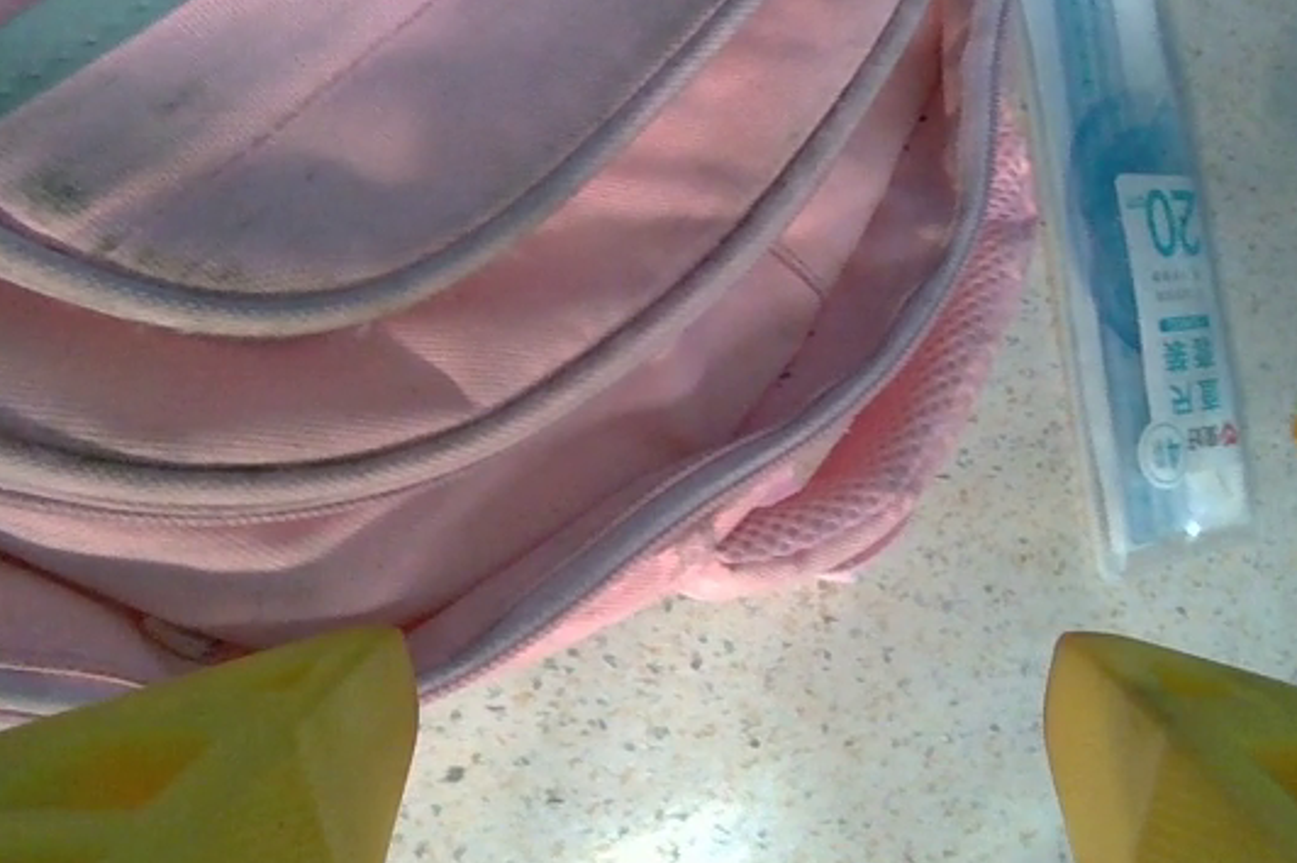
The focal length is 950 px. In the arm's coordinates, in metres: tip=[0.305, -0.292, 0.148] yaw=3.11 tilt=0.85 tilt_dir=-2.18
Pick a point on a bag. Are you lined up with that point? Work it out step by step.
Bag: at (483, 208)
Where the gripper would land if it went straight down: (511, 627)
Offset right in the image ≈ -0.015 m
Offset up in the image ≈ 0.059 m
Image right, in the arm's axes = (cos(yaw), sin(yaw)) = (cos(3.11), sin(3.11)) = (-1.000, 0.032)
Image up, in the arm's axes = (-sin(yaw), cos(yaw)) = (-0.032, -1.000)
Move = offset right · image right + offset up · image up = -0.015 · (-1.000, 0.032) + 0.059 · (-0.032, -1.000) = (0.013, -0.059) m
Goal = tip + move = (0.305, -0.292) + (0.013, -0.059) = (0.318, -0.351) m
Length of the move = √(0.013² + (-0.059)²) = 0.060 m
Lined up (within 0.02 m)? 0.060 ≥ 0.02, so no
